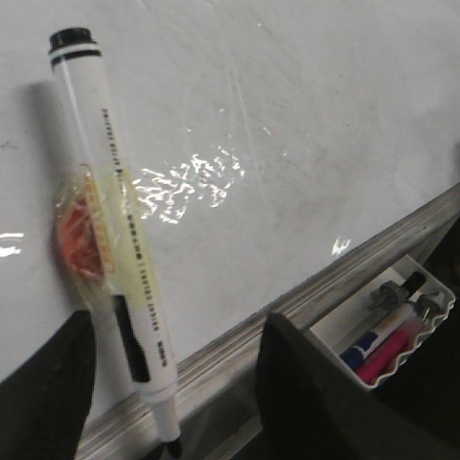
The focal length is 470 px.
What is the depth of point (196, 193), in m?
0.20
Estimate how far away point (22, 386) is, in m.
0.08
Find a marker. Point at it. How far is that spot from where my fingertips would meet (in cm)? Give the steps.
Where the fingertips would meet: at (179, 345), depth ≈ 11.6 cm
Marker: at (77, 62), depth ≈ 14.3 cm
Forward = object depth − fingertip depth = 14.3 − 11.6 = 2.7 cm
Right of the fingertips ≈ -3.1 cm
Down from the fingertips ≈ -7.8 cm
Total distance = √(forward² + right² + down²) = √(2.7² + (-3.1)² + (-7.8)²) = 8.8 cm
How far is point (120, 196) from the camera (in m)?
0.15
